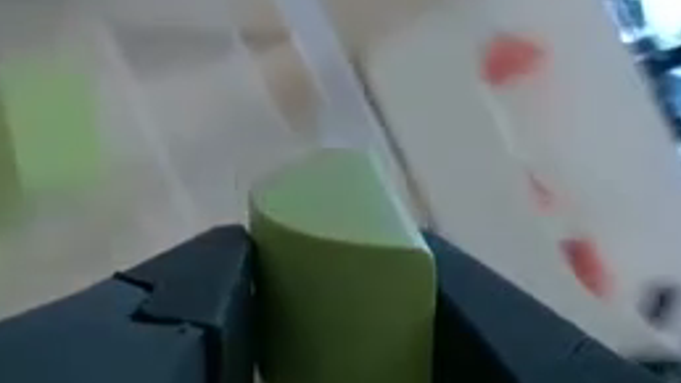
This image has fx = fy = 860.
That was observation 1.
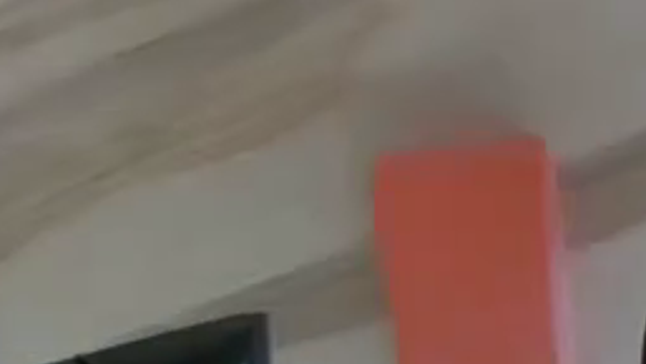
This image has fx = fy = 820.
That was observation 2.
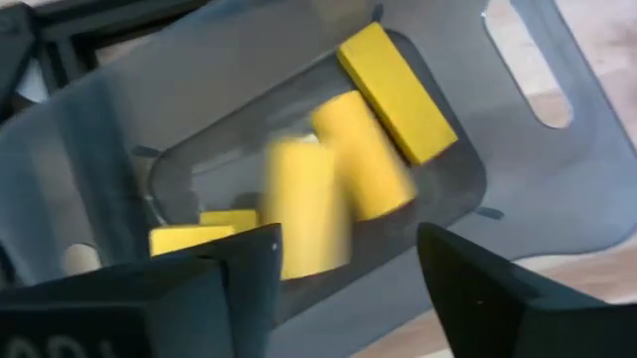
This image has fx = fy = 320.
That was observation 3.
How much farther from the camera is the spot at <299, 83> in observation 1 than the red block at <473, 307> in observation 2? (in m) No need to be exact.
0.24 m
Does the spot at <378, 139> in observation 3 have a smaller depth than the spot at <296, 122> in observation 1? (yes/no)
yes
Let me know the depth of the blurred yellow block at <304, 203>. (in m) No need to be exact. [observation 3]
roughly 0.15 m
